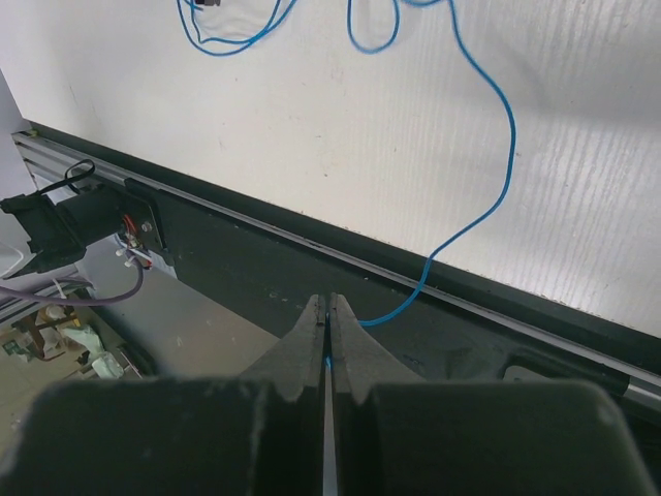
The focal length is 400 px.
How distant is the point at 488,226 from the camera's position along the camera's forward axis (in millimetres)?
240

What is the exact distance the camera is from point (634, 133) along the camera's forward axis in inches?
6.97

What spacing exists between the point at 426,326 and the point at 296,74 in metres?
0.202

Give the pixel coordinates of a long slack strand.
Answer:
(512, 129)

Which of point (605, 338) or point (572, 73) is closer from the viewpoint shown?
point (572, 73)

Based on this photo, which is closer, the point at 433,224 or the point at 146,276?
the point at 433,224

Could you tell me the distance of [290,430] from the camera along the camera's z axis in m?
0.047

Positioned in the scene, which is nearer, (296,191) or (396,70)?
(396,70)

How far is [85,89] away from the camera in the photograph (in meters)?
0.455

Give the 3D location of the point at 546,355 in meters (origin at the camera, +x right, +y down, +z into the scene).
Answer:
(0.138, 0.066, 0.257)

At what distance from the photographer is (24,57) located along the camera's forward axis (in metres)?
0.512

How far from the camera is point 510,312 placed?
25.9 cm

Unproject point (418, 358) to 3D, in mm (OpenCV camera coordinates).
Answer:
(70, 84, 324)

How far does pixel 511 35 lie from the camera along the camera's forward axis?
0.615 ft

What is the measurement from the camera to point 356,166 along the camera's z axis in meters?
0.277

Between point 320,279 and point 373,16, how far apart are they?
20.6 cm

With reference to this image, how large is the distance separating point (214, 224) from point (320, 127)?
0.618 feet

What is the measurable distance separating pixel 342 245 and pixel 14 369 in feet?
9.760
